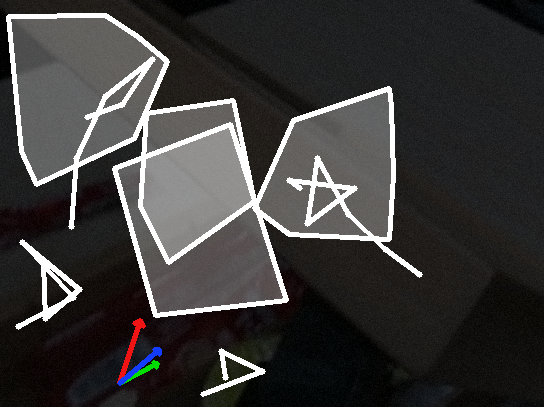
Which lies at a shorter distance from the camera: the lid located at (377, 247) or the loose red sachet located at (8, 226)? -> lid
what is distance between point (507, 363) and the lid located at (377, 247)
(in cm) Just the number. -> 2.0
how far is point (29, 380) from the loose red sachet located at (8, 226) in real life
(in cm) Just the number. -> 16.6
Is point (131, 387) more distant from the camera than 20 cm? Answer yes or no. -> Yes
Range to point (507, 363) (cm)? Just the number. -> 7.9
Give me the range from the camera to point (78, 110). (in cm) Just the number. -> 56.5
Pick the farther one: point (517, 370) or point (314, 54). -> point (314, 54)
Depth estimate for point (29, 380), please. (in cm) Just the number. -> 31.0
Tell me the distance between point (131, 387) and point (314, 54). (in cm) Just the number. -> 36.8
